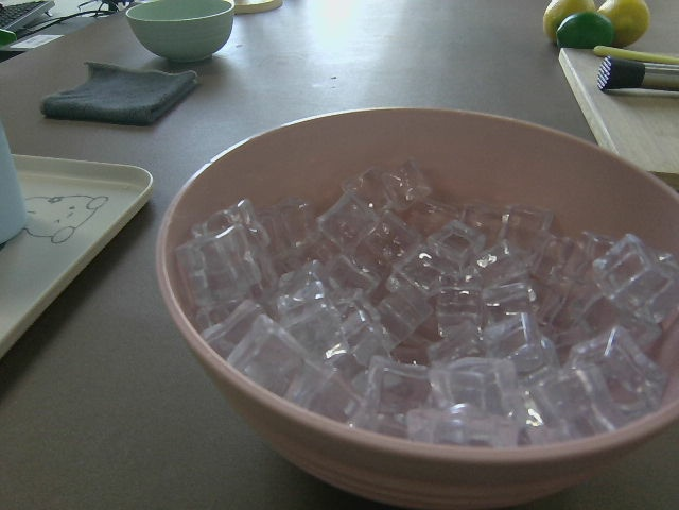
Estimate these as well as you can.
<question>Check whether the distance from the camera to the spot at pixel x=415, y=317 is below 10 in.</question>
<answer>Yes.</answer>
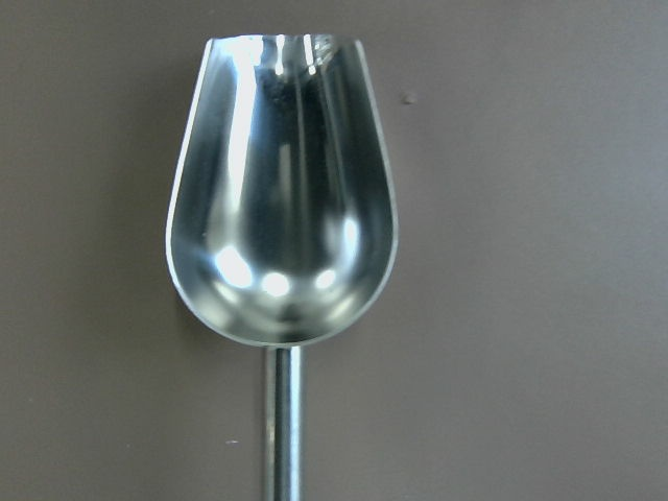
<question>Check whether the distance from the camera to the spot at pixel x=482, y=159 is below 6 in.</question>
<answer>No.</answer>
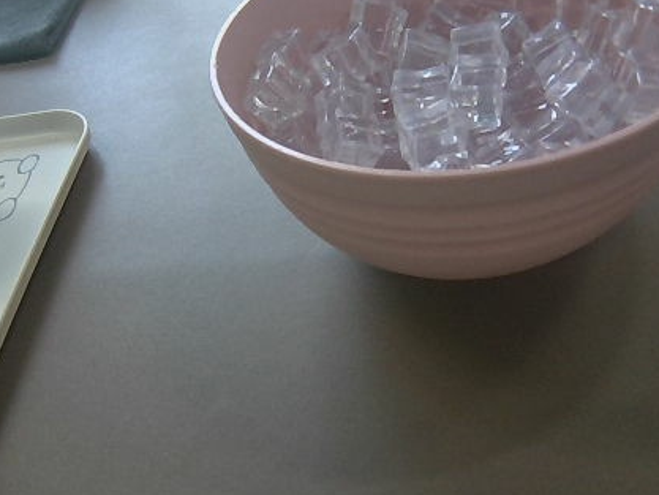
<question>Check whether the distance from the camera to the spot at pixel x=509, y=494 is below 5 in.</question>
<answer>No.</answer>
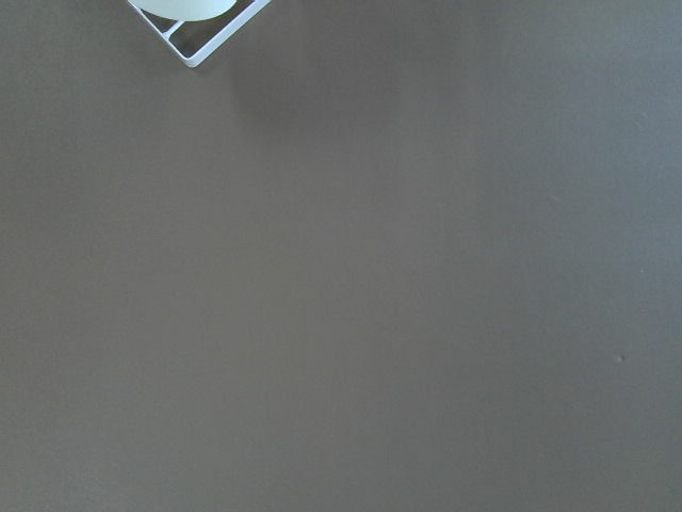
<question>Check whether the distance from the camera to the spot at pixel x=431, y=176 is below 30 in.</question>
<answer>Yes.</answer>
